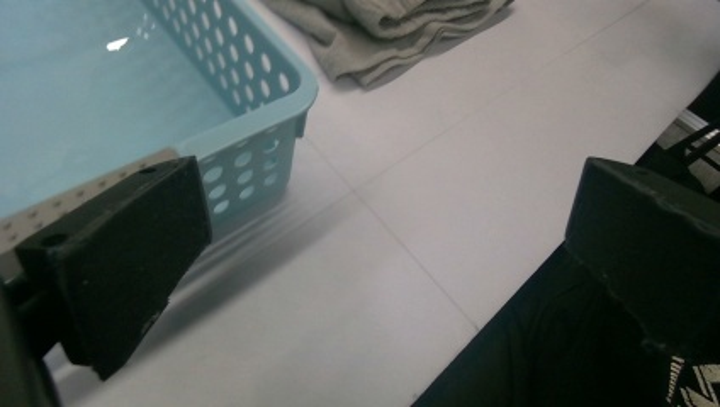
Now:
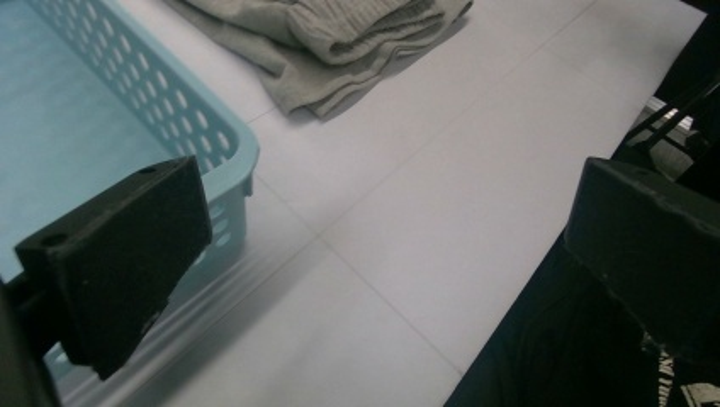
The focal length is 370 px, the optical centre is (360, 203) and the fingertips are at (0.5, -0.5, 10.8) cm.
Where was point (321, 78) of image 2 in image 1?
[368, 50]
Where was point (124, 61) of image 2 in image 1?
[197, 11]
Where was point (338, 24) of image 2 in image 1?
[389, 1]
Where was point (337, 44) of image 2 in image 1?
[386, 19]
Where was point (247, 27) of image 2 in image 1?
out of view
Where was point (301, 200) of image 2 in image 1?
[340, 158]
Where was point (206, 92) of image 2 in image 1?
[274, 37]
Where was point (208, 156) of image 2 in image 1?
[263, 100]
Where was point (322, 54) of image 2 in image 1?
[371, 27]
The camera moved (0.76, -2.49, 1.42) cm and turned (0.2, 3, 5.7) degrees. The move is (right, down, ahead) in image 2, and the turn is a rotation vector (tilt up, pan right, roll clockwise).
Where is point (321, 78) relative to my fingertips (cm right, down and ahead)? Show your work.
In image 1: (368, 50)
Lens distortion: small
Without the rotation = (368, 50) rotated by (-0.2, -3, -5.7) degrees = (333, 52)
Parallax in y = 52 - 78 = -26 px
Pixels from centre = 52 - 203 = -151 px
Depth = (focal length * move down - pixels from centre * move ahead) / parallax = (370 * (-2.49) - (-151) * 1.42) / (-26) = (-921.3 - (-214.42)) / (-26) = -706.88 / (-26) = 27.2 cm
Right of the camera = (x - centre x) * depth / focal length = (321 - 360) * 27.2 / 370 = -2.9 cm
Down from the camera = (y - centre y) * depth / focal length = (78 - 203) * 27.2 / 370 = -9.2 cm
From the fingertips = (right, down, depth) - fingertips = (-2.9, -9.2, 27.2) - (0.5, -0.5, 10.8) = (-3.4, -8.7, 16.4) cm
Between the fingers? no
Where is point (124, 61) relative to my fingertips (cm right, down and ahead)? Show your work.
In image 1: (197, 11)
Lens distortion: small
Without the rotation = (197, 11) rotated by (-0.2, -3, -5.7) degrees = (155, 26)
Parallax in y = 26 - 61 = -35 px
Pixels from centre = 26 - 203 = -177 px
Depth = (focal length * move down - pixels from centre * move ahead) / parallax = (370 * (-2.49) - (-177) * 1.42) / (-35) = (-921.3 - (-251.34)) / (-35) = -669.96 / (-35) = 19.1 cm
Right of the camera = (x - centre x) * depth / focal length = (124 - 360) * 19.1 / 370 = -12.2 cm
Down from the camera = (y - centre y) * depth / focal length = (61 - 203) * 19.1 / 370 = -7.3 cm
From the fingertips = (right, down, depth) - fingertips = (-12.2, -7.3, 19.1) - (0.5, -0.5, 10.8) = (-12.7, -6.8, 8.3) cm
Between the fingers? no
